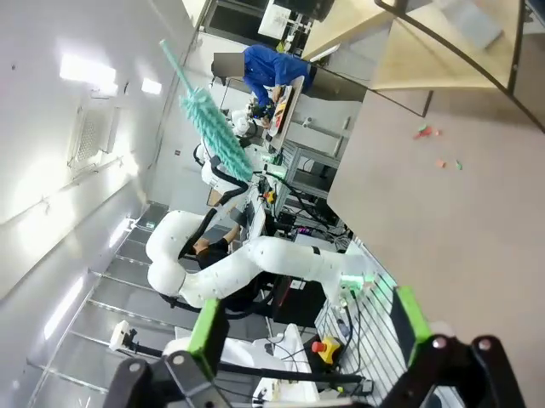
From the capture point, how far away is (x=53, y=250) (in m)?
2.514

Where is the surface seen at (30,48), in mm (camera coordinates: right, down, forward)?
(-1440, -997, 1290)

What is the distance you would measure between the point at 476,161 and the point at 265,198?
6.889 feet

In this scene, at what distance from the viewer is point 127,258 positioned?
15.248 feet

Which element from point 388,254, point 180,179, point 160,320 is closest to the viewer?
point 388,254

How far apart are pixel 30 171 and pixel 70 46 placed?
96.6 centimetres

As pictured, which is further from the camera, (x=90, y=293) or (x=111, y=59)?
(x=90, y=293)

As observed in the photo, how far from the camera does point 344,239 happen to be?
2507 millimetres

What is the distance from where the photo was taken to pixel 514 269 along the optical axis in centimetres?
35.2

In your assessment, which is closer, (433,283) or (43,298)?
(433,283)

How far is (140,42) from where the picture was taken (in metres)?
3.009

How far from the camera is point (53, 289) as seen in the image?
262.9cm

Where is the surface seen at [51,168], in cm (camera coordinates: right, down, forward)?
(-174.1, -35.2, 207.8)

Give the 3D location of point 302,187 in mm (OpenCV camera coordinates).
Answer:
(283, -191, 2384)

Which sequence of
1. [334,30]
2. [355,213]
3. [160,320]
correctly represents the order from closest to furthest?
[334,30] < [355,213] < [160,320]

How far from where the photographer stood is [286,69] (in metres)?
2.193

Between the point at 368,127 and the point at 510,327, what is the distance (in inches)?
29.82

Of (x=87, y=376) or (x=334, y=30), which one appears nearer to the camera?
(x=334, y=30)

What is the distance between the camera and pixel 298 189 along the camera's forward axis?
7.760 ft

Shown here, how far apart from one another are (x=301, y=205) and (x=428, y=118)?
187.4cm

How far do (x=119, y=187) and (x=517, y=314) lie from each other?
4396mm

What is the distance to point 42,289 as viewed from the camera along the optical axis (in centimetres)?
239.0

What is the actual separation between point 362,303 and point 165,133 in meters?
5.597
